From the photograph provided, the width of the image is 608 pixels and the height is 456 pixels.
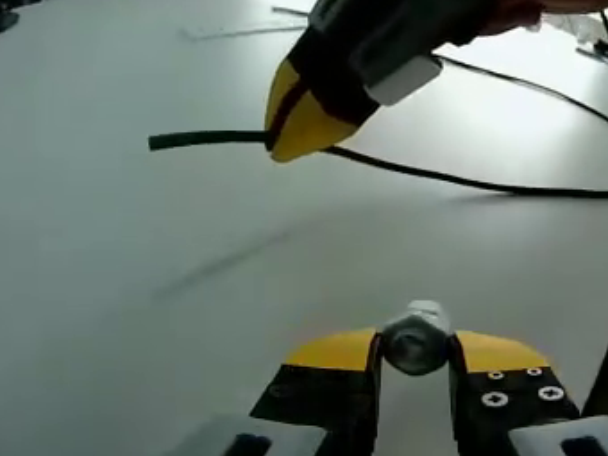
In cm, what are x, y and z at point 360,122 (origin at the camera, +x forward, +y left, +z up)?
(17.2, -2.6, 4.9)

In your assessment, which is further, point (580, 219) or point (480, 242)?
point (580, 219)

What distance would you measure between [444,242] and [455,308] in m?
0.053

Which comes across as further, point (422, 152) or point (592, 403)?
point (422, 152)

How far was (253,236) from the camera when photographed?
0.225m

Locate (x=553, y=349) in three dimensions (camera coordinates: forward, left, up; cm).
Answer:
(16.9, -13.0, -7.4)

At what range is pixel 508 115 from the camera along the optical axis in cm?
40.5

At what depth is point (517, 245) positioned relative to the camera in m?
0.232

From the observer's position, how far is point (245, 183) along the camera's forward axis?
10.28 inches

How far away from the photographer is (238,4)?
69.3cm

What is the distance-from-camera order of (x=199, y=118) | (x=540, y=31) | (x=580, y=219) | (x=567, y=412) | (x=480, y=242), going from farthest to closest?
(x=540, y=31)
(x=199, y=118)
(x=580, y=219)
(x=480, y=242)
(x=567, y=412)

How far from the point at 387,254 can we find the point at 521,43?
3.110 ft

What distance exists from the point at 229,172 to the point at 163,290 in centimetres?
10.8

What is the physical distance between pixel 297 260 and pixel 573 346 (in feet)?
0.545

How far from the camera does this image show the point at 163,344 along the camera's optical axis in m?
0.167

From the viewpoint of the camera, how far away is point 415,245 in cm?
22.8

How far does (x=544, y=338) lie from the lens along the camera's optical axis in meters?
0.175
